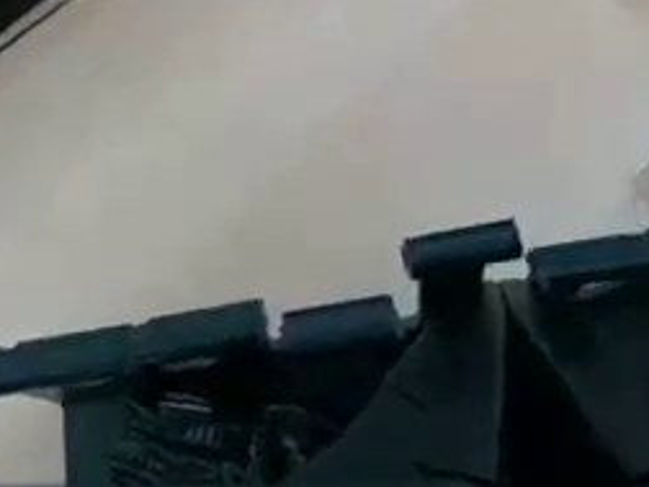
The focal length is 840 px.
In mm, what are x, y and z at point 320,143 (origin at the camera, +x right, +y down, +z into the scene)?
(0, -16, 129)

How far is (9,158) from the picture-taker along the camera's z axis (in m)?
0.131

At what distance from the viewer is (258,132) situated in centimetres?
13.0

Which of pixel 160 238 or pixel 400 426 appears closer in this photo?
pixel 400 426

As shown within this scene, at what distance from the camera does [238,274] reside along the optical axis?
4.98 inches

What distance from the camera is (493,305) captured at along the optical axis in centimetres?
9.4

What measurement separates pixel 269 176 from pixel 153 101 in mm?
22

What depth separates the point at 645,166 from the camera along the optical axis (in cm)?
12.5

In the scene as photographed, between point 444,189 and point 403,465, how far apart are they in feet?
0.229

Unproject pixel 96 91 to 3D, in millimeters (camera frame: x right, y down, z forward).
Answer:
(-35, -24, 133)

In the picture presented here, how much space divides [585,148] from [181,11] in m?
0.068

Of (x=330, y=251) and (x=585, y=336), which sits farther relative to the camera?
(x=330, y=251)

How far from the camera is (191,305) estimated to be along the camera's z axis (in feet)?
0.413

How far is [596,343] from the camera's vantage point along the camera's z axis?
0.269 ft

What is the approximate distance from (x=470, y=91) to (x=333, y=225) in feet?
0.099

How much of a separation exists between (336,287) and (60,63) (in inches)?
2.19

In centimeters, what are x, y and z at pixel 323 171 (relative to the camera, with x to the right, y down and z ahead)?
(0.0, -1.1, 12.8)

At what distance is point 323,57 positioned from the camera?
0.132 metres

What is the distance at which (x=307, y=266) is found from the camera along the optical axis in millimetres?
126
